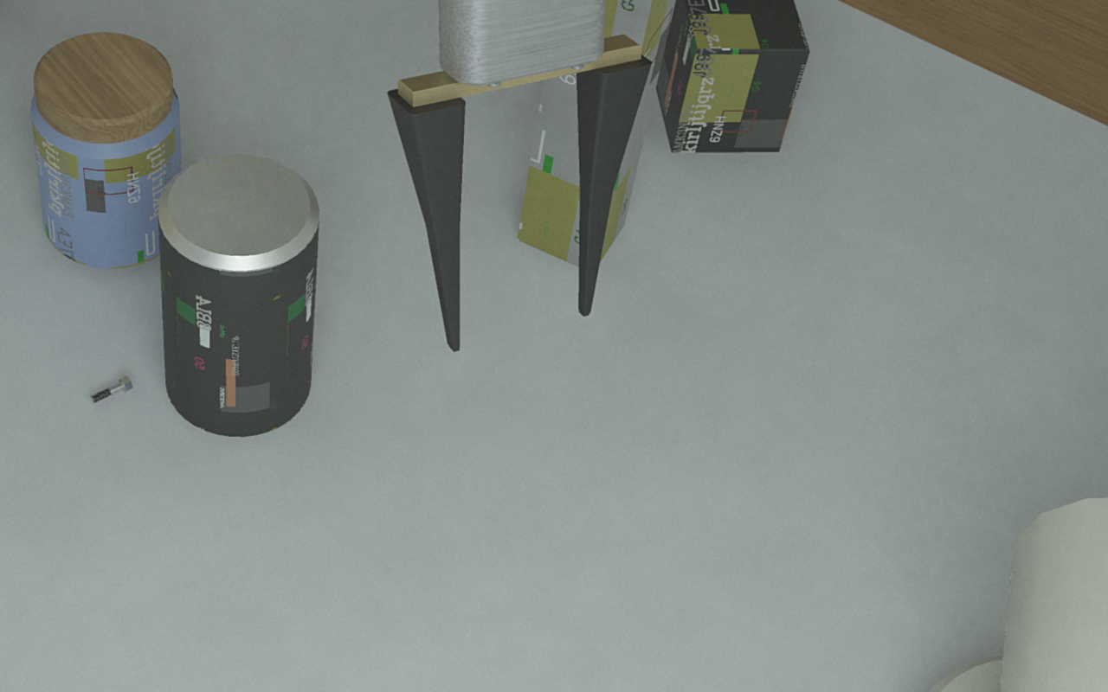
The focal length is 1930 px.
Estimate the distance between the camera and the can seen at (238, 293).
Answer:
Roughly 788 mm.
What is the distance between the camera and the jar seen at (105, 146)?
Answer:
Roughly 858 mm.
Camera distance of the box seen at (731, 74)?
Answer:
Roughly 982 mm.
Depth of point (699, 71) from the viewer?
Answer:
Roughly 977 mm.
quick check: point (685, 139) or the bolt seen at (112, 389) closer to cam?
Answer:
The bolt seen at (112, 389).
